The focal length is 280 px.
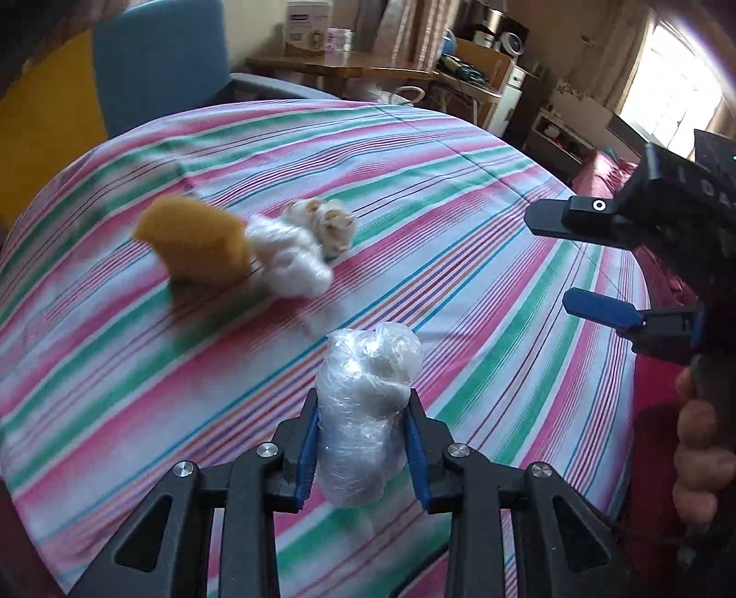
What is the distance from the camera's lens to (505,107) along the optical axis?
139.5 centimetres

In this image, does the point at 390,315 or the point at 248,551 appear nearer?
the point at 248,551

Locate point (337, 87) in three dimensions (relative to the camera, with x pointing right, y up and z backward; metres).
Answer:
(-0.066, 0.641, -0.577)

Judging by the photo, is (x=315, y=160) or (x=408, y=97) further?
(x=408, y=97)

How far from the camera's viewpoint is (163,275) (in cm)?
17.0

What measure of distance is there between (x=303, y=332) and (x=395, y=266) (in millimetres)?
85

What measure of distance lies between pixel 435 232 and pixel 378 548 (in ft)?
0.77

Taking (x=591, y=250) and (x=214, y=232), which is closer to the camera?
(x=214, y=232)

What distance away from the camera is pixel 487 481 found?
6.1cm

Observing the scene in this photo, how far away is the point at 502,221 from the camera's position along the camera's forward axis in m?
0.26

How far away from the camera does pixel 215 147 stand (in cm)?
23.9

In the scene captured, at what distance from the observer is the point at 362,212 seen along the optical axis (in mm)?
230

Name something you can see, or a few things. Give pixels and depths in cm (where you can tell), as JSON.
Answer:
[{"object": "cream knotted cloth", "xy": [329, 223], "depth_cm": 18.2}, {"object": "wooden desk", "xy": [349, 64]}, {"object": "striped tablecloth", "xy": [460, 275], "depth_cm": 21.0}, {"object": "yellow sponge", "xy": [193, 243], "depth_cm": 13.5}]

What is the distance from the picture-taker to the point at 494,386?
0.16m

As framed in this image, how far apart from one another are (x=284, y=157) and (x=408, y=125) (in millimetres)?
228

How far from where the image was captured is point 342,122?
327 millimetres

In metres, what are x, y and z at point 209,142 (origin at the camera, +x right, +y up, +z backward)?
(-0.169, 0.199, -0.235)

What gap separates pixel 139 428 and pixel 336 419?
124 mm
